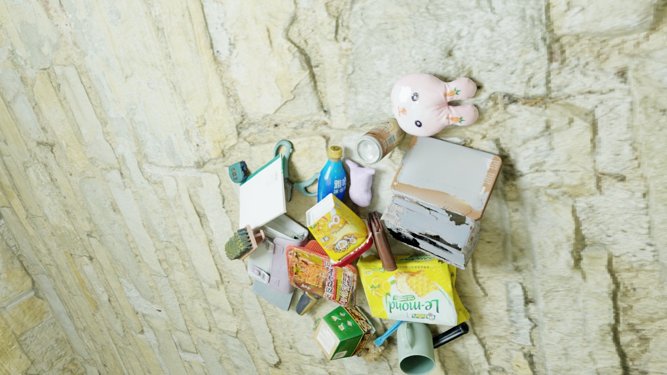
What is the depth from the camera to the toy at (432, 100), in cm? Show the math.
Edge pixels: (391, 109), (478, 109)
True span across the line of sight ~ 15.9 cm
Span in the image = 478 - 391 = 87 px
Focal length ~ 480 px
Depth = focal length * true span / span in the image = 480 * 15.9 / 87 = 87.7 cm
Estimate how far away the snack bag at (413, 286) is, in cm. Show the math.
Edge pixels: (358, 261), (468, 318)
True span across the line of sight ~ 28.0 cm
Span in the image = sqrt((468 - 358)**2 + (318 - 261)**2) = 124 px
Depth = focal length * true span / span in the image = 480 * 28.0 / 124 = 108.4 cm
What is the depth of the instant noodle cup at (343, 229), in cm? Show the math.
Edge pixels: (318, 201), (358, 256)
True span across the line of sight ~ 14.8 cm
Span in the image = sqrt((358 - 318)**2 + (256 - 201)**2) = 68 px
Depth = focal length * true span / span in the image = 480 * 14.8 / 68 = 104.5 cm
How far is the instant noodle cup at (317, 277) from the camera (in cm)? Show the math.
Edge pixels: (285, 255), (356, 281)
True span across the line of sight ~ 18.7 cm
Span in the image = sqrt((356 - 285)**2 + (281 - 255)**2) = 76 px
Depth = focal length * true span / span in the image = 480 * 18.7 / 76 = 118.1 cm
